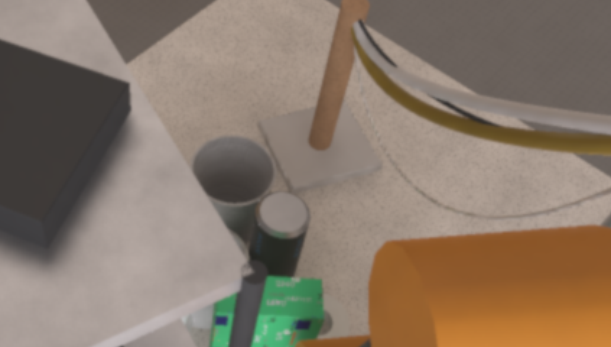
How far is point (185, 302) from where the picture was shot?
0.380m

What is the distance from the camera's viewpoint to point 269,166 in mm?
823

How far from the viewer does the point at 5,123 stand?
393 mm

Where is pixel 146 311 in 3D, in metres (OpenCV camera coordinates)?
(-0.077, 0.067, 0.374)

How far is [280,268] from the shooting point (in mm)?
795

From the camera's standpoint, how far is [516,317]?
0.348 metres

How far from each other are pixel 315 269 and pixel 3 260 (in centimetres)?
53.2

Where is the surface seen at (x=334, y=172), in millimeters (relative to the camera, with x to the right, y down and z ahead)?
(33, -1, 941)

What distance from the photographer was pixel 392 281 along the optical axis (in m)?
0.389

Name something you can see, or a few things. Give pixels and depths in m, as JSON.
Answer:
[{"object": "can", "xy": [279, 233], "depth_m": 0.745}, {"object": "box", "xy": [273, 334], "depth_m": 0.666}, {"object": "cup", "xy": [234, 178], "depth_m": 0.874}]

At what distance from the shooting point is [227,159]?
85.1 cm

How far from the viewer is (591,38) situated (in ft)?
7.000
